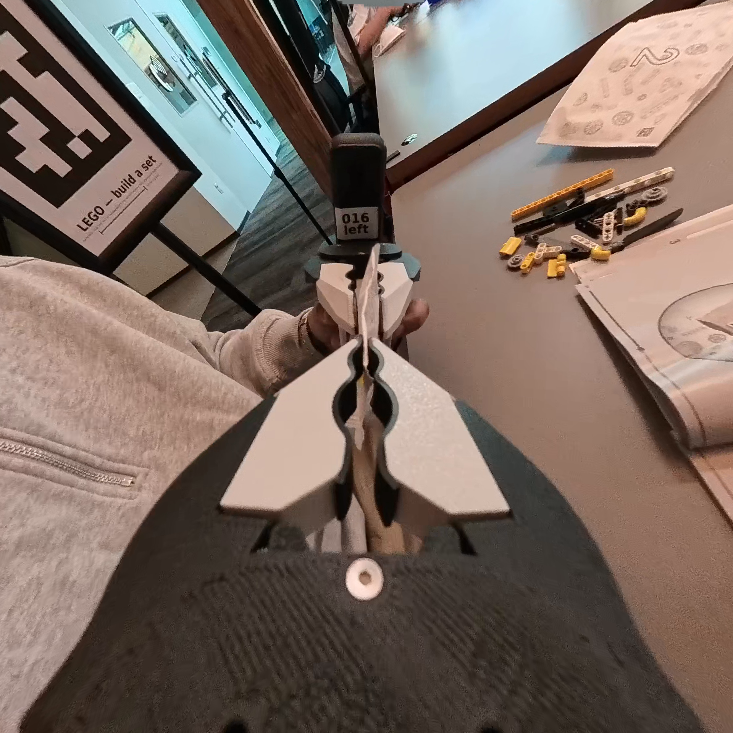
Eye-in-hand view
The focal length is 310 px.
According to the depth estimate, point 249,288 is 269.7 centimeters from the camera.
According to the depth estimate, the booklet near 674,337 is 21.1 centimeters from the camera.
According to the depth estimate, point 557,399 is 24.8 centimeters from the camera.
